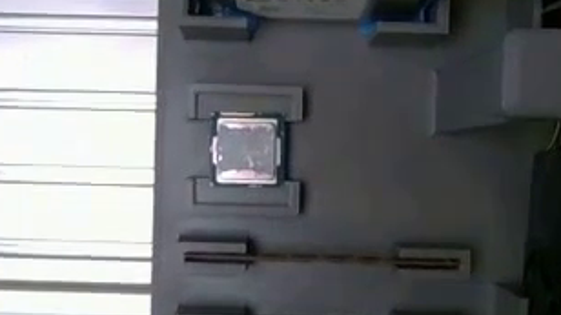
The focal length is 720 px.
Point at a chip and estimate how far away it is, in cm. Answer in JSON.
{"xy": [244, 150], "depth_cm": 35.7}
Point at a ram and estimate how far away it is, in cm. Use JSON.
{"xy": [321, 259], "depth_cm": 36.8}
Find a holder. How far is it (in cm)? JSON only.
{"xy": [394, 166], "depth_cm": 36.8}
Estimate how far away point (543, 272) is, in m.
0.32
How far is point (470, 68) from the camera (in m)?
0.29
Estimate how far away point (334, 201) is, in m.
0.37
